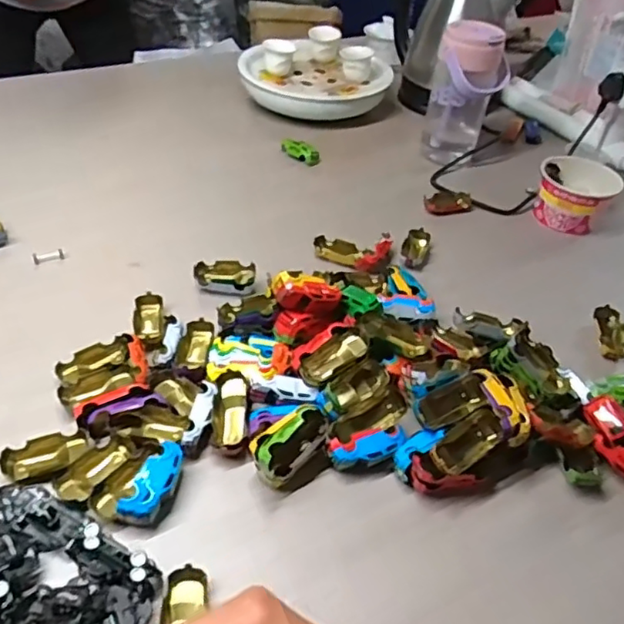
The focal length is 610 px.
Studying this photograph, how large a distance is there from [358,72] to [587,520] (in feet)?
2.43

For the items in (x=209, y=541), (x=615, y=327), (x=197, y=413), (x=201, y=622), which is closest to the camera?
(x=201, y=622)

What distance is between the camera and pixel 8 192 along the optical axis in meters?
0.74

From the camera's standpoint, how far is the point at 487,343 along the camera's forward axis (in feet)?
1.94

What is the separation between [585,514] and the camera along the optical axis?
1.624 feet

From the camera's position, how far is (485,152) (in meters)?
0.94

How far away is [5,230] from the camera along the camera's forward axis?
2.233 ft

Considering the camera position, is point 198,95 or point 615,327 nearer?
point 615,327

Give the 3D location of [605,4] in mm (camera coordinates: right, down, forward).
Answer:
(447, -469, 933)

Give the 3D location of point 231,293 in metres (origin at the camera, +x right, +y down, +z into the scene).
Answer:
(-0.085, -0.019, 0.634)

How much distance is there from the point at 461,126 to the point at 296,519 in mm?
661

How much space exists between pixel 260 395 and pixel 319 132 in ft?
1.73

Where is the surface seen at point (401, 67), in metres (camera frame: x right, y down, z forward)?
(0.155, -0.423, 1.048)

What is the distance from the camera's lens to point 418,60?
3.324 ft

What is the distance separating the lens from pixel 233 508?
456 millimetres

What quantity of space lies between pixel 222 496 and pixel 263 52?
2.475ft

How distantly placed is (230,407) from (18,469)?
17.1 cm

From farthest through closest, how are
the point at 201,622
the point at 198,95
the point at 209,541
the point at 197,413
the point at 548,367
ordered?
the point at 198,95
the point at 548,367
the point at 197,413
the point at 209,541
the point at 201,622

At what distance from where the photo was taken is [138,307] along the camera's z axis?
1.976 ft

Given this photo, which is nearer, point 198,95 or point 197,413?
point 197,413

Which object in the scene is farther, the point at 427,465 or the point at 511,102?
the point at 511,102

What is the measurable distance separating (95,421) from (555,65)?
3.228 ft

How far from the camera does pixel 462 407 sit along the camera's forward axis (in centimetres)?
51.9
